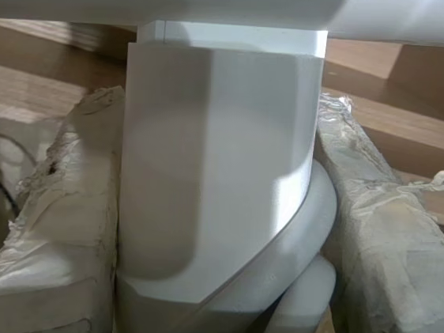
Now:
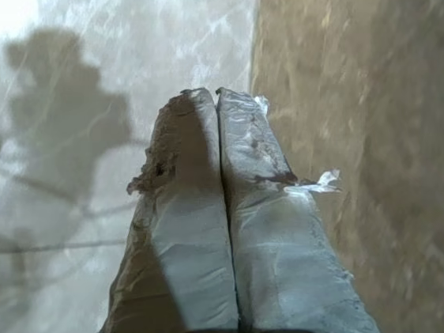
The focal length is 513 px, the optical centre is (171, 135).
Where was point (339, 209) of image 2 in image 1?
out of view
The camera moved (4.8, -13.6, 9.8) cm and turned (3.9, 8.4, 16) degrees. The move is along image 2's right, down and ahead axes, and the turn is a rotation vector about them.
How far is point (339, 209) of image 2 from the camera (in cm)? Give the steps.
Match in image 1: out of view, so can't triangulate
Depth ≈ 47.3 cm
